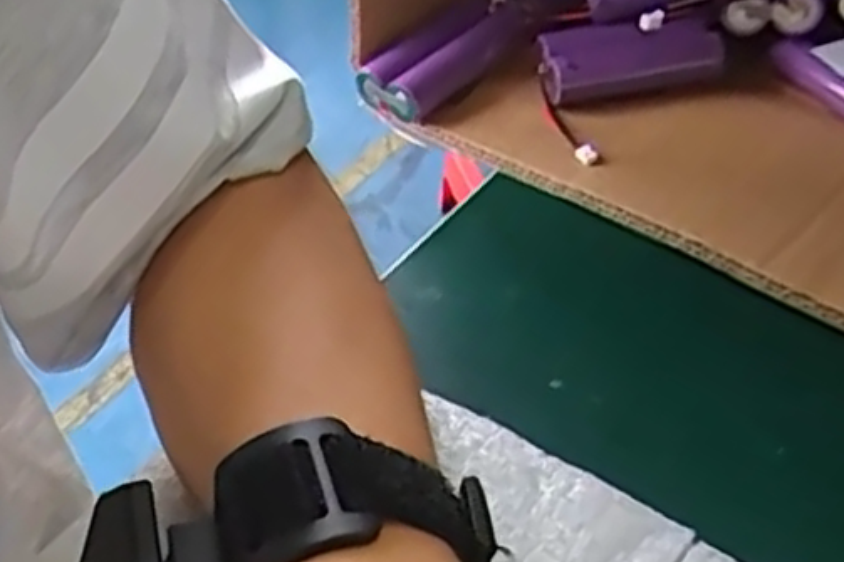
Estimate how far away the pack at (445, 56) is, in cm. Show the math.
Opposite edges: (372, 108), (519, 7)
Physical size ~ 7.5 cm
Size in pixels = sqrt((519 - 372)**2 + (108 - 7)**2) = 178 px
Focal length ~ 1010 px
Distance from the camera = focal length * physical size / size in pixels = 1010 * 7.5 / 178 = 42.6 cm
